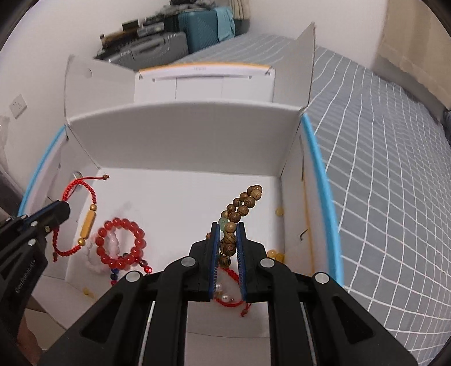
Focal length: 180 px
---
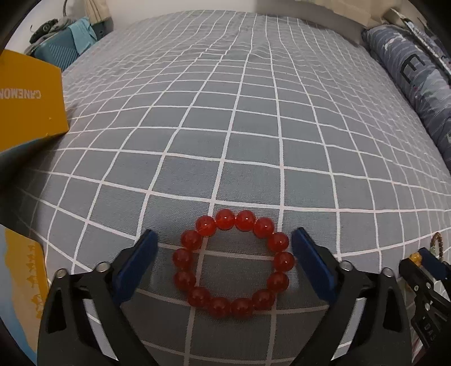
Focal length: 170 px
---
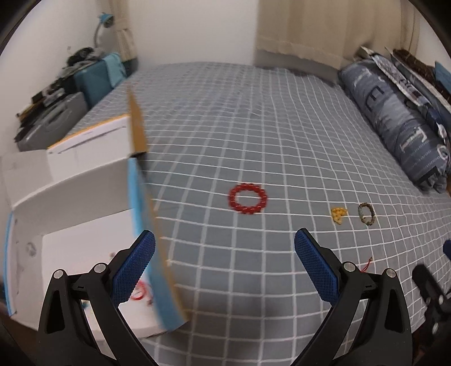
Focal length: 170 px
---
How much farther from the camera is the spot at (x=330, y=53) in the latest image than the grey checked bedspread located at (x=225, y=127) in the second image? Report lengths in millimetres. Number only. 467
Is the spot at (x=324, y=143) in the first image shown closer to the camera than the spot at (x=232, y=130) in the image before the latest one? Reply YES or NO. NO
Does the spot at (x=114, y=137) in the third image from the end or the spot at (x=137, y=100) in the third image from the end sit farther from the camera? spot at (x=137, y=100) in the third image from the end
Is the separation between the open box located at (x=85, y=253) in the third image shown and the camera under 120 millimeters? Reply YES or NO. NO
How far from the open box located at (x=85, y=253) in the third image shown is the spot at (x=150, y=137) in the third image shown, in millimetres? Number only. 372
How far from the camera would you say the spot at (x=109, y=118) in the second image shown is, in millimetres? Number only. 177
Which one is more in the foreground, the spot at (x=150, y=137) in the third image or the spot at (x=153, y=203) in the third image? spot at (x=153, y=203) in the third image
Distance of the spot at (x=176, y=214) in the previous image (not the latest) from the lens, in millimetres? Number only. 116
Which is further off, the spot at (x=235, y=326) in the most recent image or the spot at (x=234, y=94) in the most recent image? spot at (x=234, y=94) in the most recent image
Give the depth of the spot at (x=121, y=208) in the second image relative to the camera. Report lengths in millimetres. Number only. 115
